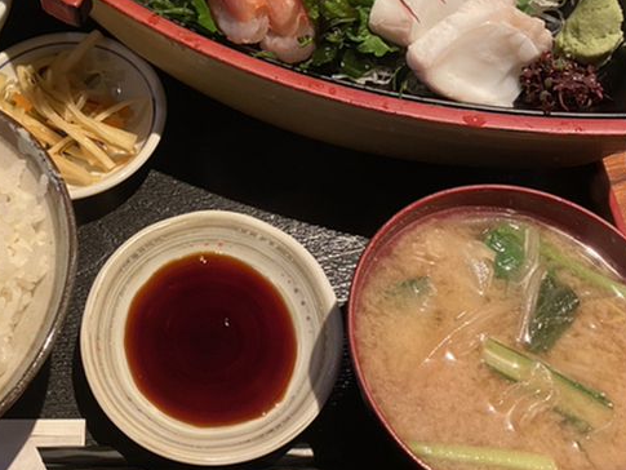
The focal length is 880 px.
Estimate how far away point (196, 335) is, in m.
0.34
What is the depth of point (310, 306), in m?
0.33
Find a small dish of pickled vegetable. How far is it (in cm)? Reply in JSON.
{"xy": [79, 103], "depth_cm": 37.1}
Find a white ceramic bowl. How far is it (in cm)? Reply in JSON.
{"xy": [276, 270], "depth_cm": 34.3}
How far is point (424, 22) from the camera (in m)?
0.35
